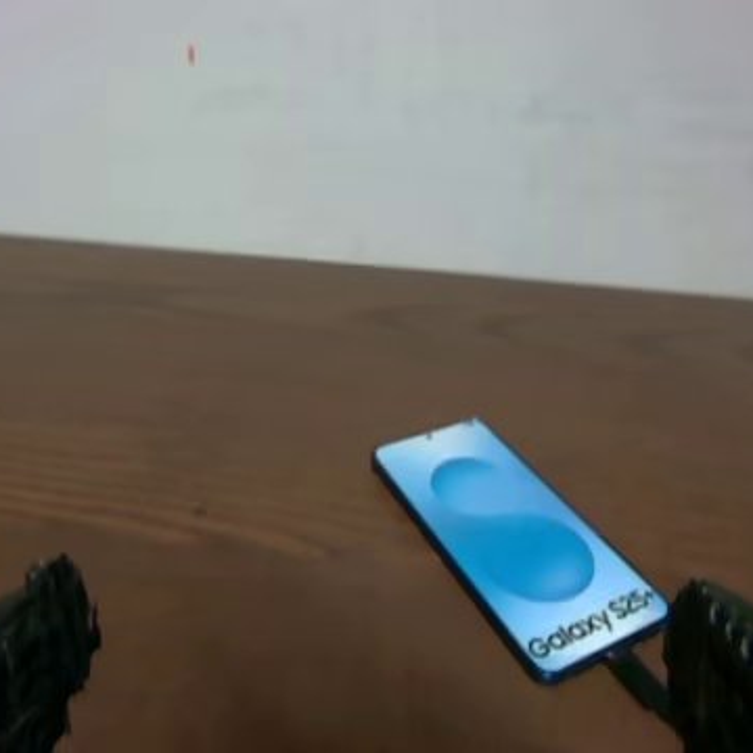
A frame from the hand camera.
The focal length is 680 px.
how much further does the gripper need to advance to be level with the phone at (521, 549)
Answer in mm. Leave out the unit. 183
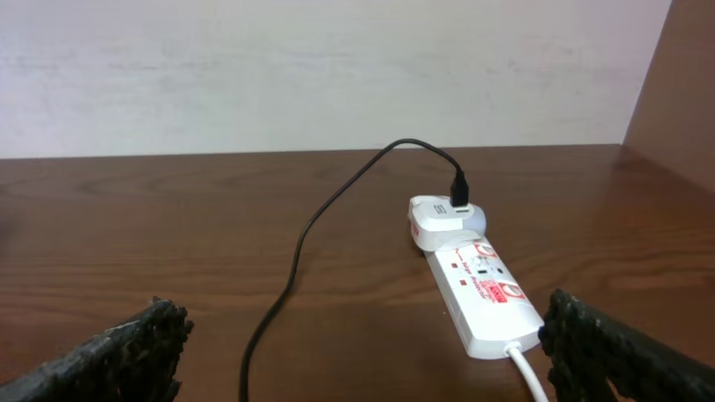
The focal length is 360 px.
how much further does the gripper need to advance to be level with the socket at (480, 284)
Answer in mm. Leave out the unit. 181
